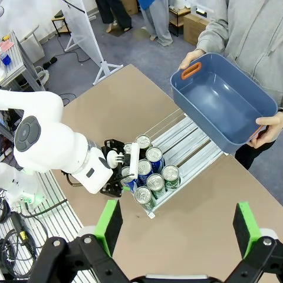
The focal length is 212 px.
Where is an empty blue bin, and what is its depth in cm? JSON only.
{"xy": [224, 105], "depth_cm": 65.1}
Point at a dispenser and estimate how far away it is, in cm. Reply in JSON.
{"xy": [182, 140], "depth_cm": 81.5}
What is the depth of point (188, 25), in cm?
210.4
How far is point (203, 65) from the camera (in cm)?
63.5
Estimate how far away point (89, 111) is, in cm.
89.9
